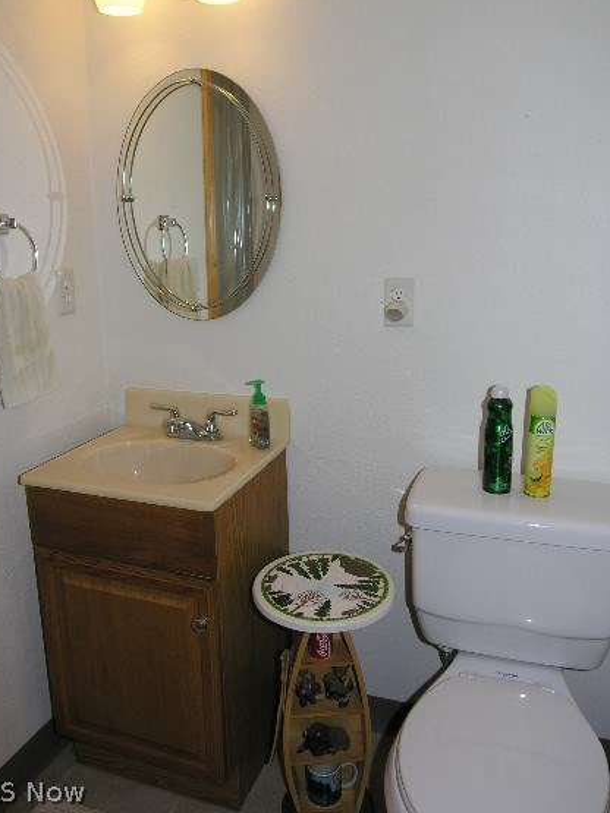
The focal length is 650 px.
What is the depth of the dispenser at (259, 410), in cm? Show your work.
Edge pixels: (257, 379), (261, 449)
True span ≈ 18.0 cm
Apparent span = sqrt((261 - 257)^2 + (449 - 379)^2) = 70 px
Depth = focal length * true span / apparent span = 650 * 18.0 / 70 = 167.1 cm
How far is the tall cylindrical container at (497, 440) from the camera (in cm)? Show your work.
Edge pixels: (500, 385), (497, 495)
True span ≈ 24.1 cm
Apparent span = sqrt((500 - 497)^2 + (495 - 385)^2) = 110 px
Depth = focal length * true span / apparent span = 650 * 24.1 / 110 = 142.4 cm
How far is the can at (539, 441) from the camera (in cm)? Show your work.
Edge pixels: (542, 385), (535, 498)
True span ≈ 24.5 cm
Apparent span = sqrt((542 - 535)^2 + (498 - 385)^2) = 113 px
Depth = focal length * true span / apparent span = 650 * 24.5 / 113 = 140.9 cm
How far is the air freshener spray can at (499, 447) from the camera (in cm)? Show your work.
Edge pixels: (499, 385), (496, 495)
True span ≈ 24.2 cm
Apparent span = sqrt((499 - 496)^2 + (495 - 385)^2) = 110 px
Depth = focal length * true span / apparent span = 650 * 24.2 / 110 = 143.0 cm
